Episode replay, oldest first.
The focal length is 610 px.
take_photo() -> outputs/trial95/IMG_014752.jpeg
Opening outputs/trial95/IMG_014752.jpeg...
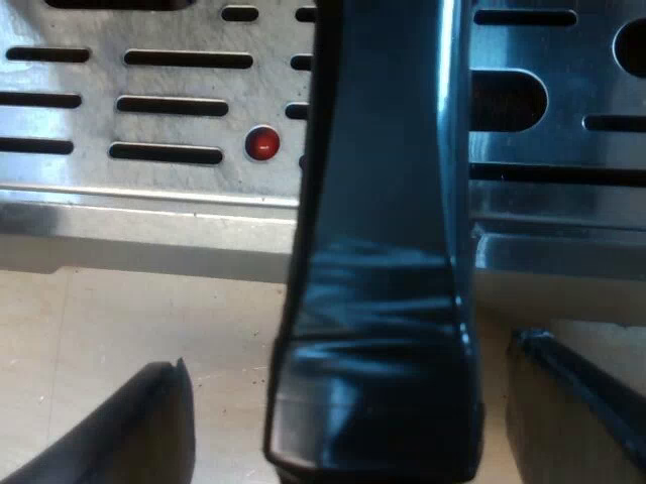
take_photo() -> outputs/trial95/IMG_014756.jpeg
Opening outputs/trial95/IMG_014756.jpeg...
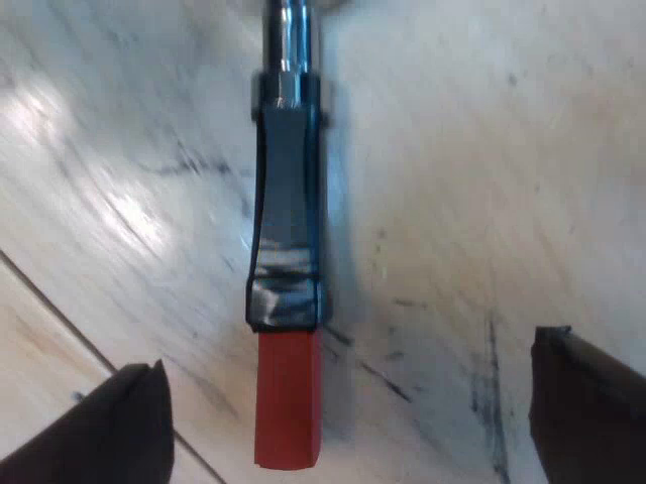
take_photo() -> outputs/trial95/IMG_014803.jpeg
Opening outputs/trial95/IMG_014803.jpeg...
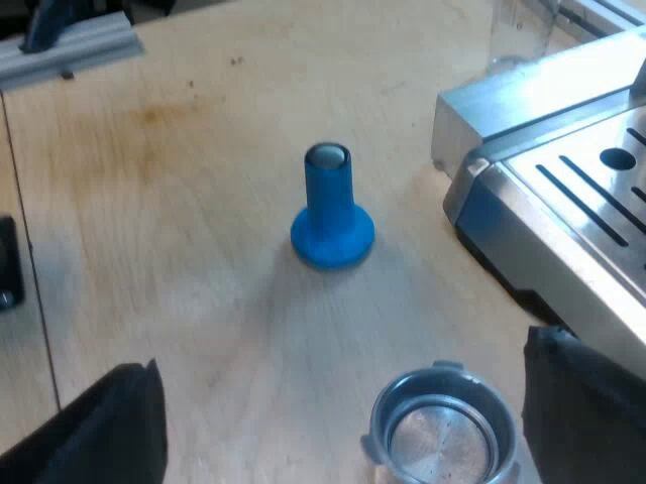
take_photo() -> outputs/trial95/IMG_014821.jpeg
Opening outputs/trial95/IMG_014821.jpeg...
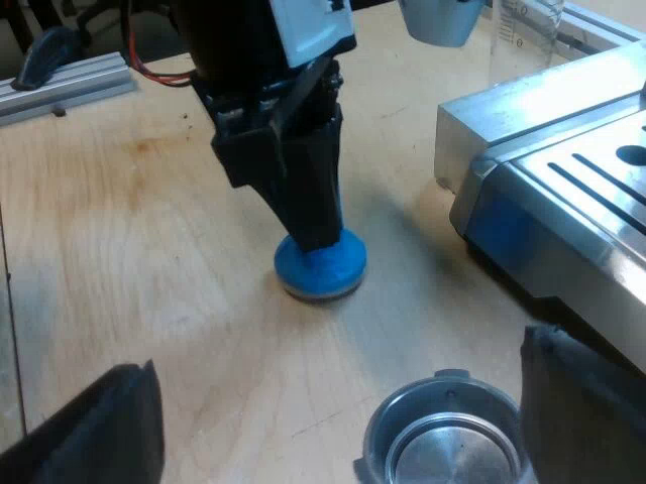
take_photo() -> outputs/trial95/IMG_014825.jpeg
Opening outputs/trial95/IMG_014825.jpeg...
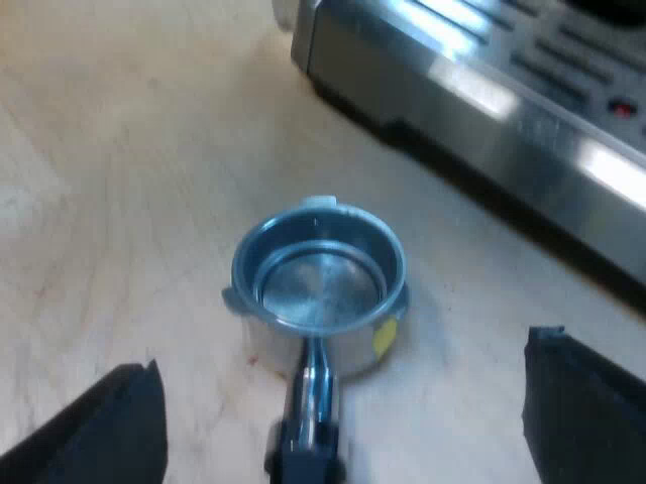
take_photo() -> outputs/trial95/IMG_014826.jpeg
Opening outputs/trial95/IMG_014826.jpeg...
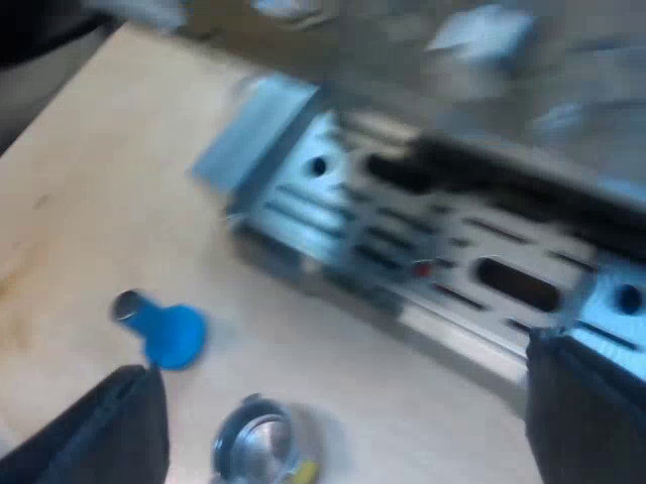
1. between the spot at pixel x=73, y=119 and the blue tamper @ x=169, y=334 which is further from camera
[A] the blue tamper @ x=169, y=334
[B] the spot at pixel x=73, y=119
[B]
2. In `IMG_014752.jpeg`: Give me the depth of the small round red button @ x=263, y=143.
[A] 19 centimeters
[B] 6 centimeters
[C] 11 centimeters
[A]
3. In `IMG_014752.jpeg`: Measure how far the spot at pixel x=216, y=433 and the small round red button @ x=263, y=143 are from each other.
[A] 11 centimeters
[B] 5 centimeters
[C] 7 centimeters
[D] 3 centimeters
[A]
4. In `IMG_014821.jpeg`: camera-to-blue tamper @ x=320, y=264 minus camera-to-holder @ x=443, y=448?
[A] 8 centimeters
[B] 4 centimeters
[A]
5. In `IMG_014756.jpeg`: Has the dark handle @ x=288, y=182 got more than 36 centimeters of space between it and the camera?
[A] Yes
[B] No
[B]
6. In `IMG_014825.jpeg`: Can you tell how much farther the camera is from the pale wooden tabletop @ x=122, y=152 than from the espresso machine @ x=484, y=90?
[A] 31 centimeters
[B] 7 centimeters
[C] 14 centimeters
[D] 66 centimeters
[B]
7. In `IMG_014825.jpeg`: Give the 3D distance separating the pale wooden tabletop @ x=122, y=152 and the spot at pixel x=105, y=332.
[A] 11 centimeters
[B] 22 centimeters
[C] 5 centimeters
[A]
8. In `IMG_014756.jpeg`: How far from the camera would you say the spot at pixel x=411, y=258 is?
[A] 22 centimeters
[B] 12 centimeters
[A]
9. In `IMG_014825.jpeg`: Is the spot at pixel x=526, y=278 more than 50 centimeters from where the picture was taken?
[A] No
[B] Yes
[A]
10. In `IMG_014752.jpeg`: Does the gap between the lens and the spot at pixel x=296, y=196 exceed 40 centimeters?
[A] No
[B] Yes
[A]
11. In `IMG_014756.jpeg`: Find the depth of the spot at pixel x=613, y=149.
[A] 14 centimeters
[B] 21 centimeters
[B]
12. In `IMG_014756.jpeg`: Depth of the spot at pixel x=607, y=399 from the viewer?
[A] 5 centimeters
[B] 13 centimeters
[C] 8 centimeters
[C]
